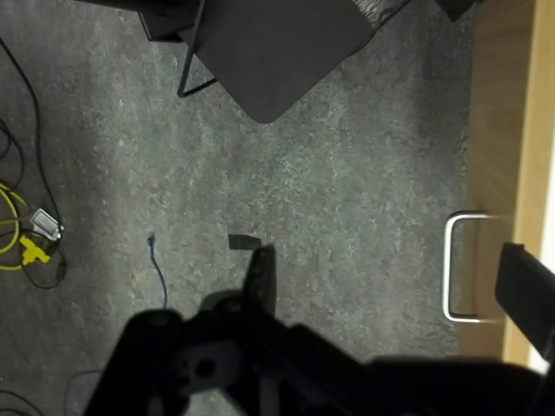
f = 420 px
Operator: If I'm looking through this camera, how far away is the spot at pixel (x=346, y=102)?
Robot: About 1.09 m
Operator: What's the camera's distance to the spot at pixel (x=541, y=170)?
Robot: About 0.26 m
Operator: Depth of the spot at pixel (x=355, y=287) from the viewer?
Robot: About 1.25 m
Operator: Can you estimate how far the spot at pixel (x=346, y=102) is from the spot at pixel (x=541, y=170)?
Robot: About 0.87 m
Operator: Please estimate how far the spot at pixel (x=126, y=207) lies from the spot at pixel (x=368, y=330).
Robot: About 0.83 m
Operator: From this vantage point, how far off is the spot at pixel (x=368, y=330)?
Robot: About 1.29 m
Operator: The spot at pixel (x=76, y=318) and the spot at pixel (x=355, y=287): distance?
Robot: About 0.98 m
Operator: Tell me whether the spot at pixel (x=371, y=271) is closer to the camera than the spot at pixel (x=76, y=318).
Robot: Yep
